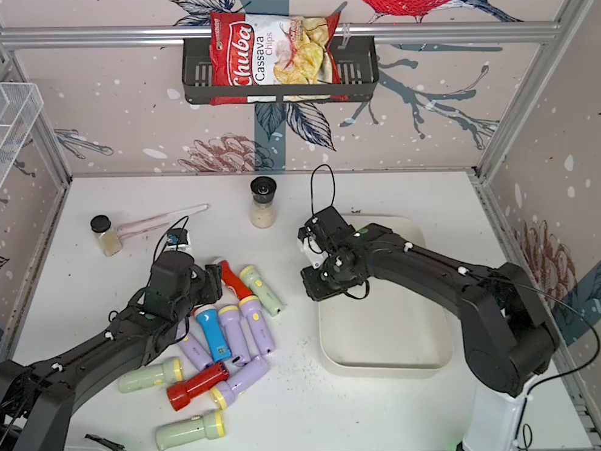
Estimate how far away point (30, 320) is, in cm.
96.5
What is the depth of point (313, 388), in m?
0.858
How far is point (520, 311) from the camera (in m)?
0.544
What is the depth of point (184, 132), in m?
1.186
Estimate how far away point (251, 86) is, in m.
0.900
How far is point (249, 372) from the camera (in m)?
0.861
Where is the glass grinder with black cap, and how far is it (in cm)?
(263, 213), 108.4 cm
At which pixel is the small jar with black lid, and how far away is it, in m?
(110, 240), 1.019 m
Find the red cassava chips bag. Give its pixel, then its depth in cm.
(246, 48), 88.4 cm
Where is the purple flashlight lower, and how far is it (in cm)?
(241, 379), 83.9 cm
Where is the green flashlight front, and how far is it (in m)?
(211, 423), 0.781 m
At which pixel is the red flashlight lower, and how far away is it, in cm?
(179, 396), 81.7 cm
